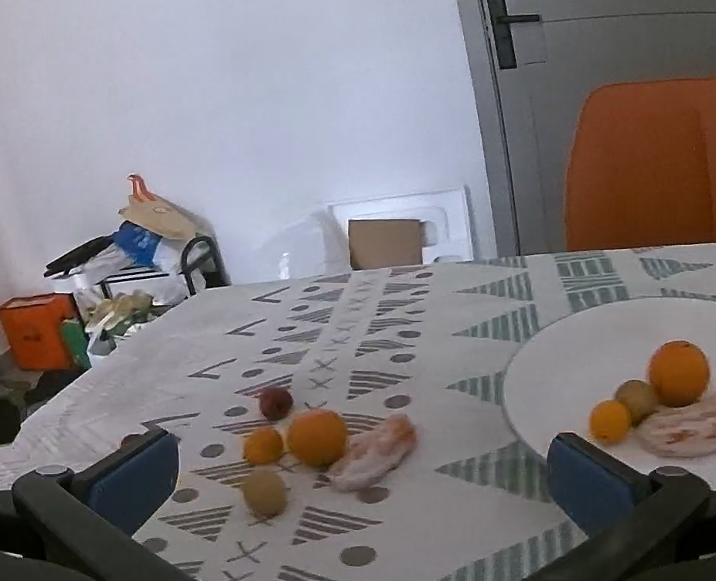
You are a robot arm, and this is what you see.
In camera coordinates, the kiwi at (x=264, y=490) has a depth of 0.32 m.
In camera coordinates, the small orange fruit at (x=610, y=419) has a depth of 0.30 m.
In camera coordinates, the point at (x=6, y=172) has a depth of 2.27 m.
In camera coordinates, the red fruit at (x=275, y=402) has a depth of 0.41 m.
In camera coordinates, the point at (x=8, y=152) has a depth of 2.22 m.
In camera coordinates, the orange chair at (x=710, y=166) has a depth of 0.74 m.
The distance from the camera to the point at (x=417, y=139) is 1.78 m.
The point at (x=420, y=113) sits 1.74 m from the camera.
